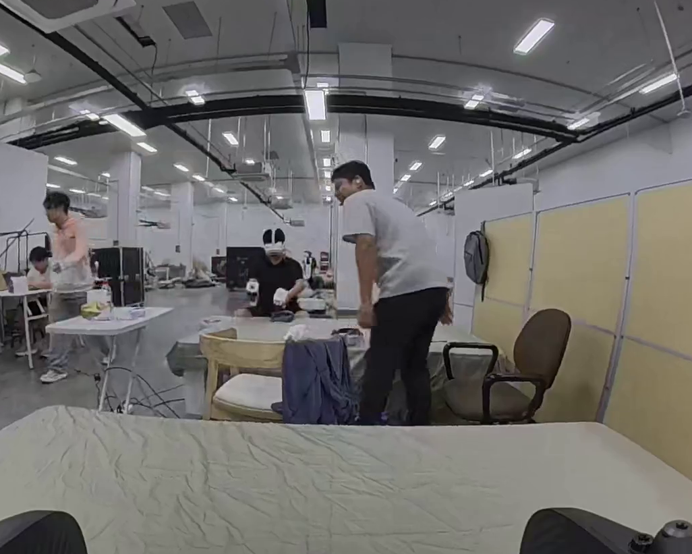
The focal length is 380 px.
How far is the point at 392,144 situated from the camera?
6909mm

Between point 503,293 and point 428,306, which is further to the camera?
point 503,293

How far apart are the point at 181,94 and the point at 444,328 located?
6638 mm

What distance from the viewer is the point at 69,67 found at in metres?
5.541

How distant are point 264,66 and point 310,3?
4.522ft

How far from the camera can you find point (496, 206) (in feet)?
11.547

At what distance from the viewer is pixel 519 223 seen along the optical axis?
2700 millimetres

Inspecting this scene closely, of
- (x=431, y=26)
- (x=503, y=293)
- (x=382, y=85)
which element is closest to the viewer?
(x=503, y=293)

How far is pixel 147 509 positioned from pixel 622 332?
191.6 centimetres

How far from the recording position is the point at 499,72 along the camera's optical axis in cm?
713.3

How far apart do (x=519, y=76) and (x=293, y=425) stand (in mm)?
8650

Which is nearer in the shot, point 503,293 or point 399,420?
point 399,420

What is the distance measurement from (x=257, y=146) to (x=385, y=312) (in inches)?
291.81

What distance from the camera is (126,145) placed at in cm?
705.5

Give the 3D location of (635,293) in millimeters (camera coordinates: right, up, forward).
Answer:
(1305, -27, 1417)

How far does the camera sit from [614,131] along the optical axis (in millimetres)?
5822

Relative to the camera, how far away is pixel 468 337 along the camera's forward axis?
272.2 cm

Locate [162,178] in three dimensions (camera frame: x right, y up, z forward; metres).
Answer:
(-4.114, 2.365, 7.964)

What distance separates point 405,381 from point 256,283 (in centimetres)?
174.7

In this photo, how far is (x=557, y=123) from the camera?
6.845 m

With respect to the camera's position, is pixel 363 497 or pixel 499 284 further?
pixel 499 284

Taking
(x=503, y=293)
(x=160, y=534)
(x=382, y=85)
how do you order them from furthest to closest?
(x=382, y=85) > (x=503, y=293) > (x=160, y=534)

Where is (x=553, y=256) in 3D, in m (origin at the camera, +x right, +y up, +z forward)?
(1.300, 0.157, 2.198)
